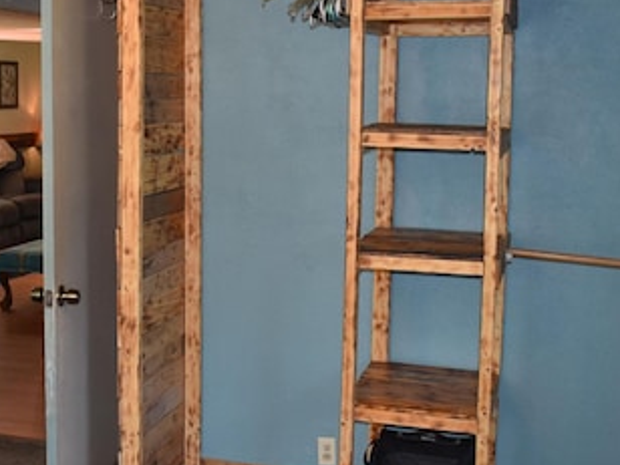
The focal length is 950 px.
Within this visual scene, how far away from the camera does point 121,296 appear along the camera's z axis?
3.20m

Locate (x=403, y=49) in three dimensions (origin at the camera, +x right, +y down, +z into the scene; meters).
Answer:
(0.33, -0.66, 3.48)

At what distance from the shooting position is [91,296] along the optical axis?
3.46m

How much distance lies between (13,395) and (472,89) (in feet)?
9.11

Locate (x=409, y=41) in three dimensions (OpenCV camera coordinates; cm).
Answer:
(35, -69, 347)

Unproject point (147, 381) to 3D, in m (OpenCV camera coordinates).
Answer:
(-0.58, 0.53, 3.37)

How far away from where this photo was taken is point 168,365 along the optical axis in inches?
141

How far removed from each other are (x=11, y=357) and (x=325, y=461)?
2429 millimetres

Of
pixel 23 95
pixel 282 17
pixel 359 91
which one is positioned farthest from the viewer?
pixel 23 95

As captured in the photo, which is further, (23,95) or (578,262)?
(23,95)

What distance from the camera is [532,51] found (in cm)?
341

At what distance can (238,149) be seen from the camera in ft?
12.0

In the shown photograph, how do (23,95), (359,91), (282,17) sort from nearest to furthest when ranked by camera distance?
(359,91), (282,17), (23,95)

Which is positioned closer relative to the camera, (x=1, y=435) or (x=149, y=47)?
(x=149, y=47)

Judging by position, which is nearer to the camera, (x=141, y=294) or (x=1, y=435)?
(x=141, y=294)

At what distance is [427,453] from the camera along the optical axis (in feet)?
10.6

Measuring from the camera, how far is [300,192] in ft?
11.9

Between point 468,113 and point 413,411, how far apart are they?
1.09m

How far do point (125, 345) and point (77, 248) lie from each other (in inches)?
14.9

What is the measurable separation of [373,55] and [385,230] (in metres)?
0.64

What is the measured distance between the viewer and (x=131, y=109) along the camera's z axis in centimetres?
311

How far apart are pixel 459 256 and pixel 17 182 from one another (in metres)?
7.13

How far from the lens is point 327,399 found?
3722 mm
